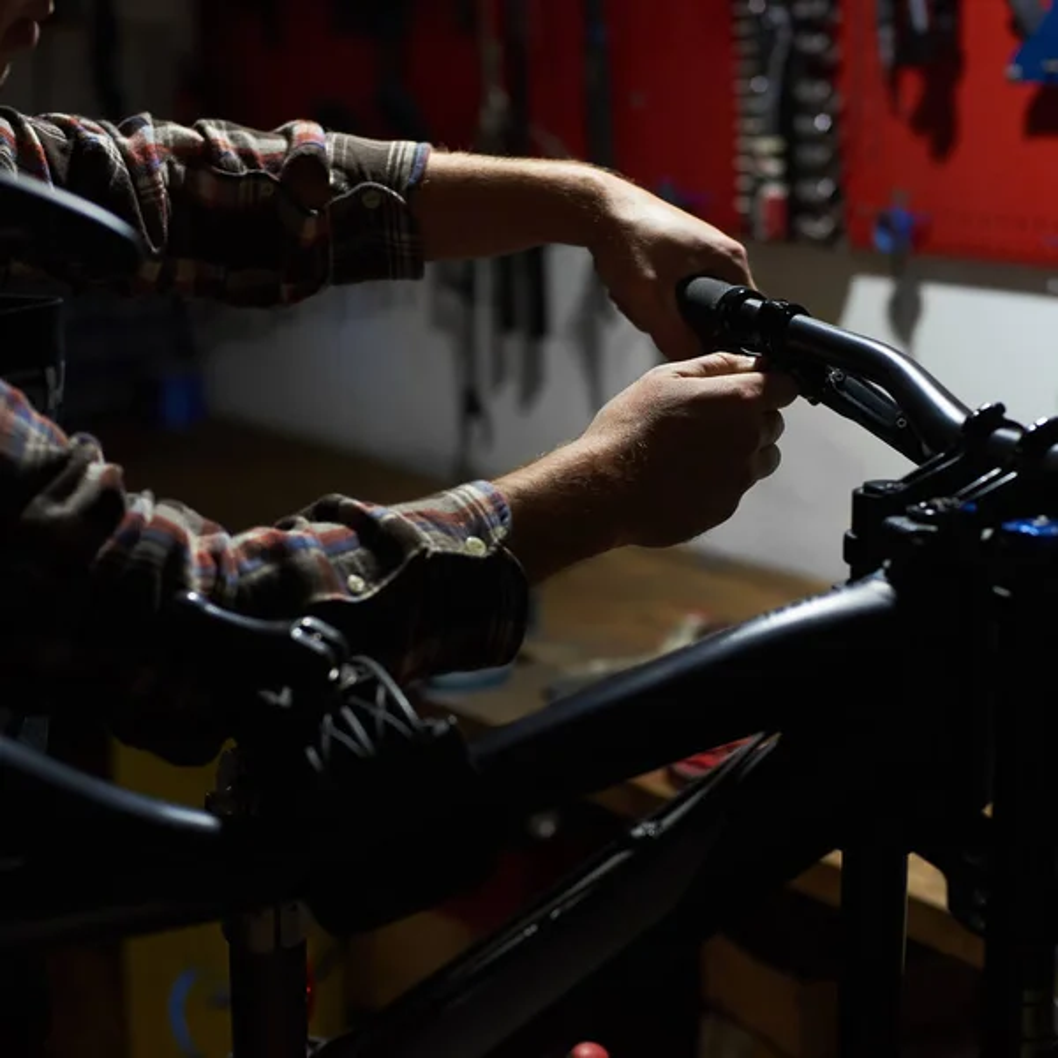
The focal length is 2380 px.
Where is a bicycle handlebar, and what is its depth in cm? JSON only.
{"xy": [829, 362], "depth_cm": 172.9}
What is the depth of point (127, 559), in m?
1.506
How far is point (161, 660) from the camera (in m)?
1.495
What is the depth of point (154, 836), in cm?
137.9
